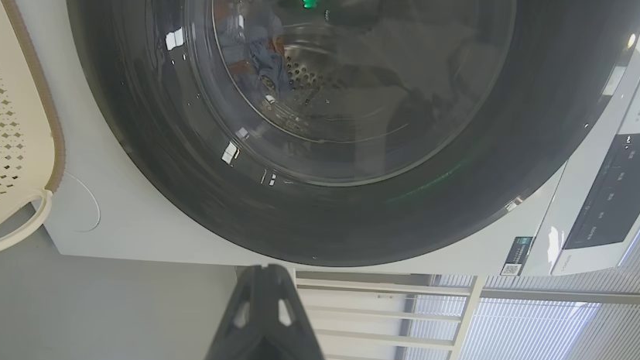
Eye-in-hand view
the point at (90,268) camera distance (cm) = 63.8
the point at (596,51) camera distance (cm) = 32.0
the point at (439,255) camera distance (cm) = 47.8
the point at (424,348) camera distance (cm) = 166.8
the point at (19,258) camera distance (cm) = 47.8
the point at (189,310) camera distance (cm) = 111.1
